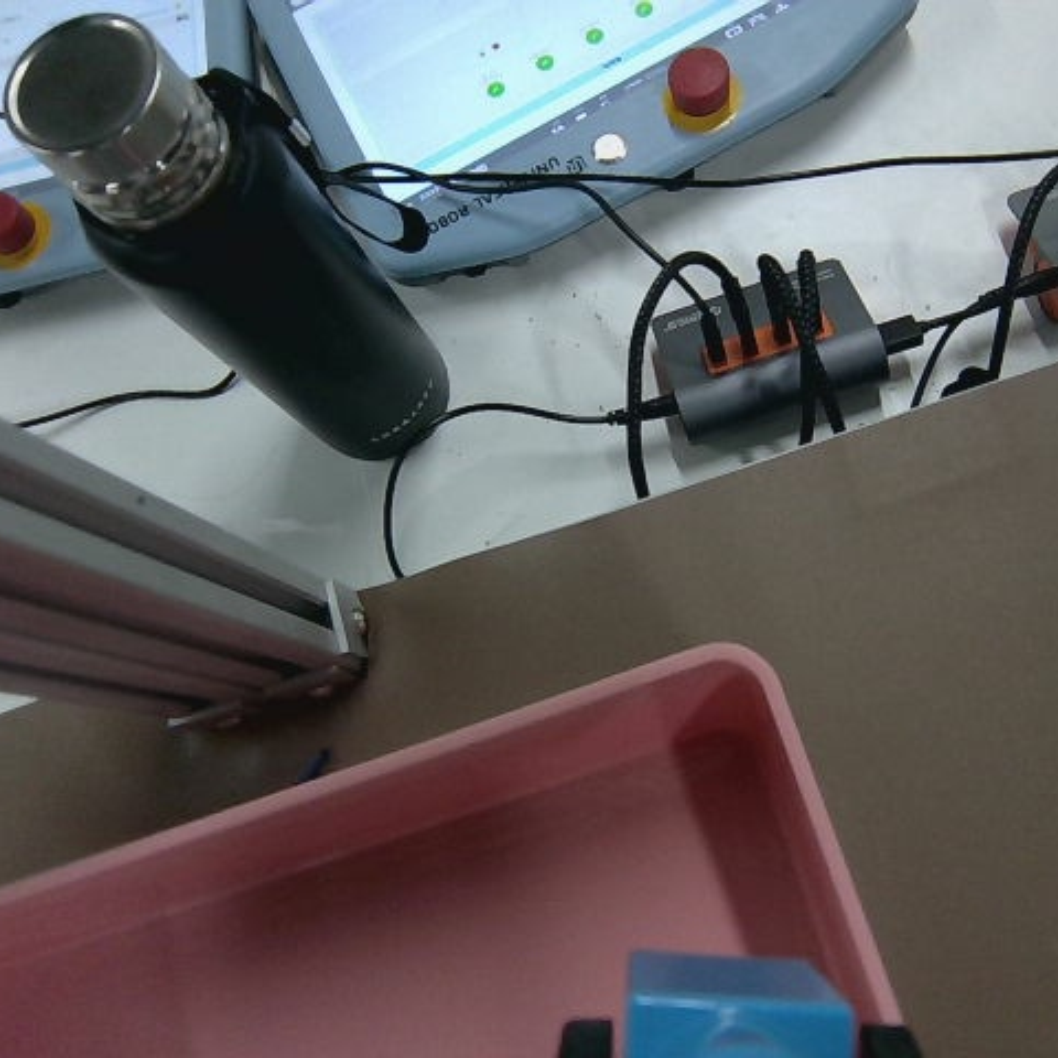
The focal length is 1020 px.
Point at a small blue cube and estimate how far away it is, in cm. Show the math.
Pixel: (735, 1010)
Edges: (627, 1005), (849, 1005)
Apparent size = 849 − 627 = 222 px
Physical size ≈ 3.2 cm
Depth = focal length × physical size / apparent size = 1020 × 3.2 / 222 = 14.7 cm
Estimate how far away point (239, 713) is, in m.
0.339
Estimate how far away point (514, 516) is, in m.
0.478
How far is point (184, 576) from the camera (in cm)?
24.8
